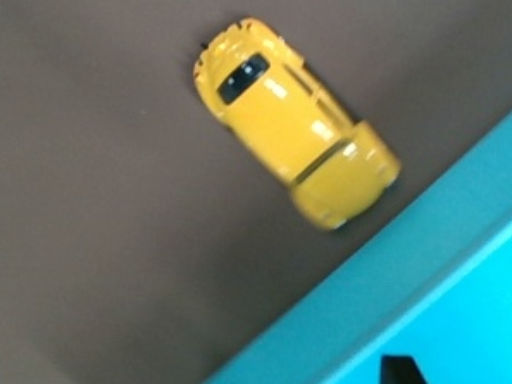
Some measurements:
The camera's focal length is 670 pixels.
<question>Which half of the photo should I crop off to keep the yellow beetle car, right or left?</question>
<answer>Left.</answer>
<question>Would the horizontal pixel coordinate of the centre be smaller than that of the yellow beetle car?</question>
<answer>Yes.</answer>
